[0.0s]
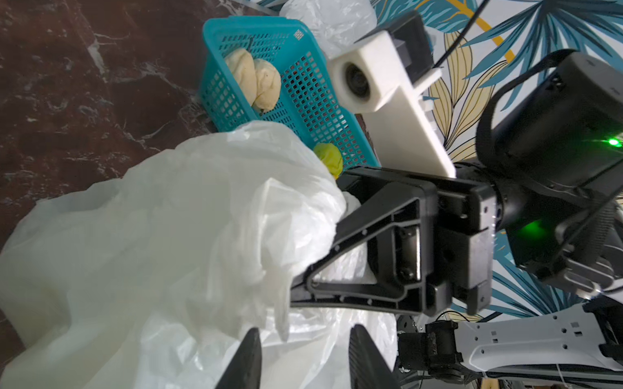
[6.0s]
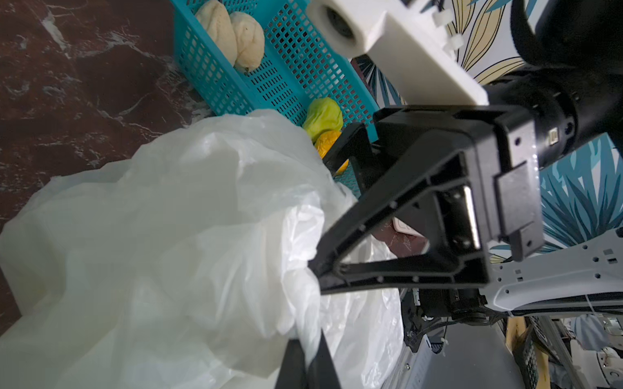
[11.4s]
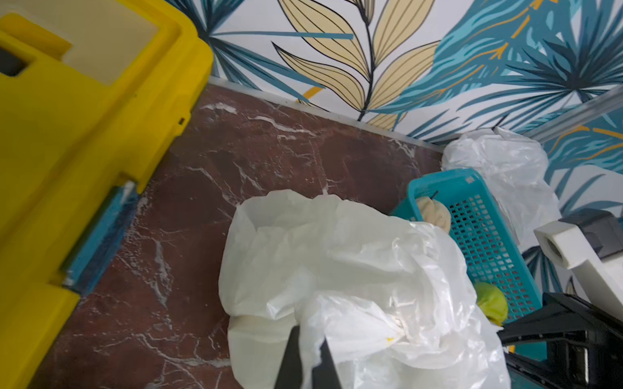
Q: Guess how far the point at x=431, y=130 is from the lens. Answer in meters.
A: 0.715 m.
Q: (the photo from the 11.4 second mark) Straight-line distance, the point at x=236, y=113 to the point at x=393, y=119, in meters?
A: 0.384 m.
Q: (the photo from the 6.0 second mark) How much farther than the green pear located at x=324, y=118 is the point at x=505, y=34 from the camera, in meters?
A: 0.115 m.
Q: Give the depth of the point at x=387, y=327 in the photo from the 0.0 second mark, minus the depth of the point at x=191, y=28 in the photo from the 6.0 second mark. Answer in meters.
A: -0.112 m.
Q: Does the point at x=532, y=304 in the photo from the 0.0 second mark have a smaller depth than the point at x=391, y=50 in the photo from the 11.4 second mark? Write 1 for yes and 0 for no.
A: 0
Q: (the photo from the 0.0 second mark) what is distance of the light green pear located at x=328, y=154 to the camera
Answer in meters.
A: 0.513 m.
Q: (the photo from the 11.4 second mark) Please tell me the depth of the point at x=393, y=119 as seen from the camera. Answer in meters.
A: 0.650 m.
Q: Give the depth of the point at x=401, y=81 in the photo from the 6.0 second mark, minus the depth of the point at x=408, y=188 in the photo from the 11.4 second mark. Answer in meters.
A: -0.288 m.
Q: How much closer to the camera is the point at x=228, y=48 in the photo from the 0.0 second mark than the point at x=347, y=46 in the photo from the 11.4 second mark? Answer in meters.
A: 0.065 m.
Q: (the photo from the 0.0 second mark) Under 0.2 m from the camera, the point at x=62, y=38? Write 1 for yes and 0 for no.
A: 0
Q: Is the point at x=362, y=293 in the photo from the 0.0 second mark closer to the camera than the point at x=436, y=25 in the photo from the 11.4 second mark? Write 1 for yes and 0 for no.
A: 1
